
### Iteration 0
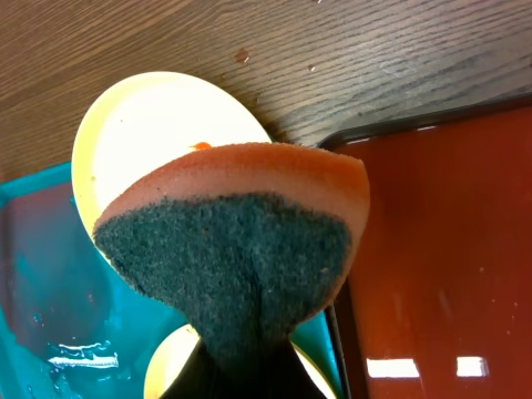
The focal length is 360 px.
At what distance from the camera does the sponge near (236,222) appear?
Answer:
2.6 inches.
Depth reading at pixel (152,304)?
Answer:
13.1 inches.
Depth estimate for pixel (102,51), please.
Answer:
11.9 inches.
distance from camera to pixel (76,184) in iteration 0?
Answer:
11.5 inches.

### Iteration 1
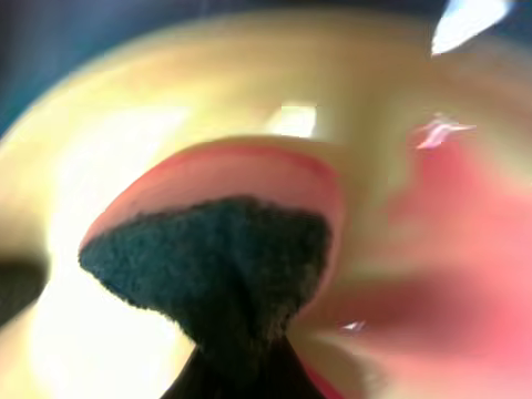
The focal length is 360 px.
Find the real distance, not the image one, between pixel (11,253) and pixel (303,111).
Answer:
3.8 inches.
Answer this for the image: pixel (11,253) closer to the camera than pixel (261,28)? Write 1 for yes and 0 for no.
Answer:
0
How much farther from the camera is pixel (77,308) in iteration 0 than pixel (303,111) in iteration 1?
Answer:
11.2 inches.
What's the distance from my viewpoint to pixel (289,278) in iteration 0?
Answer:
2.7 inches.
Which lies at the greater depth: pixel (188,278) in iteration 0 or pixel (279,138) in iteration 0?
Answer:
Pixel (279,138) in iteration 0.
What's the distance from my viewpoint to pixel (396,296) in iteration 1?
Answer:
3.6 inches.
